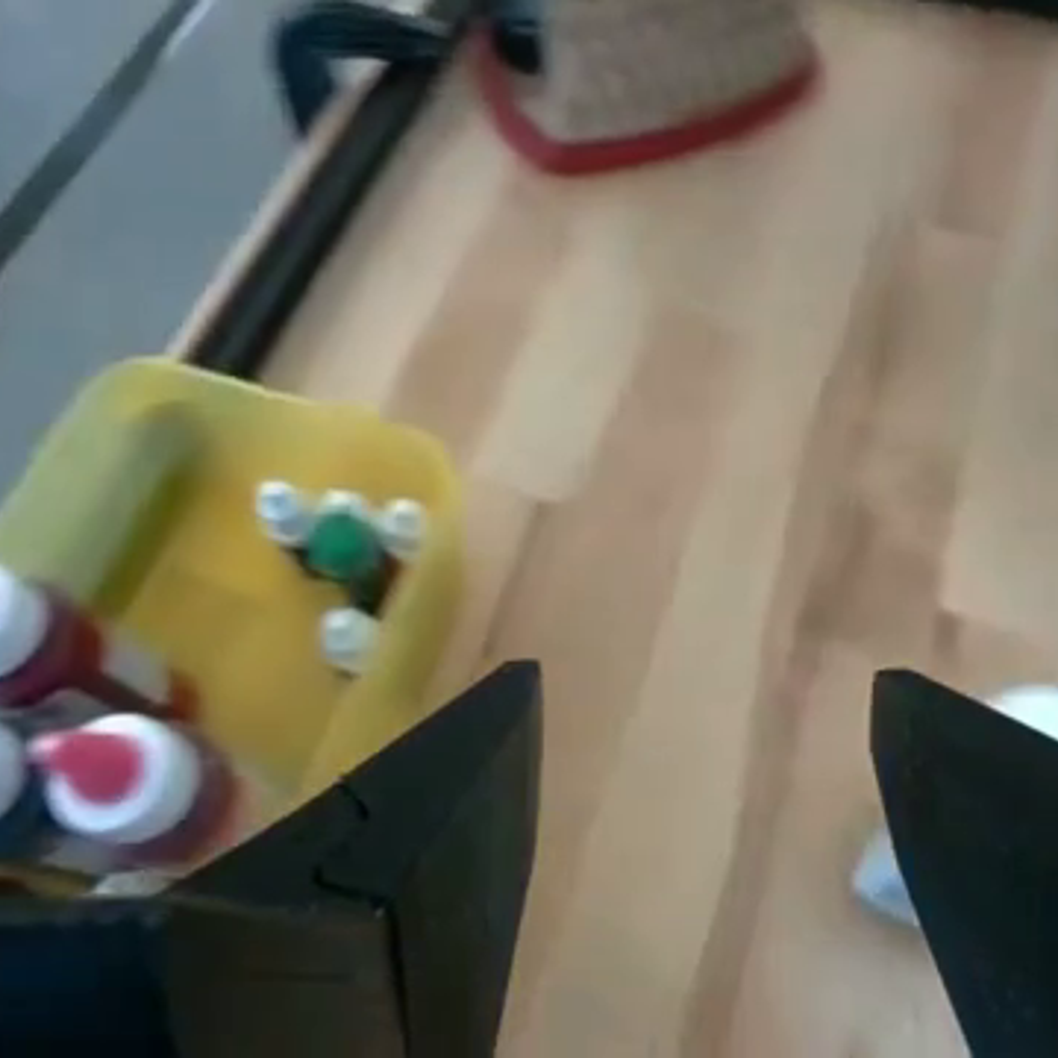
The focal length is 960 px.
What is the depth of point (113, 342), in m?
1.453
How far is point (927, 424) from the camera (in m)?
0.361
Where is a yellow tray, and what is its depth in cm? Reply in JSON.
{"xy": [213, 598], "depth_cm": 33.5}
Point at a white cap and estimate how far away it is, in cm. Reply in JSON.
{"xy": [148, 765], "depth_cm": 21.5}
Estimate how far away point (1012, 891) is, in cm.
7.6
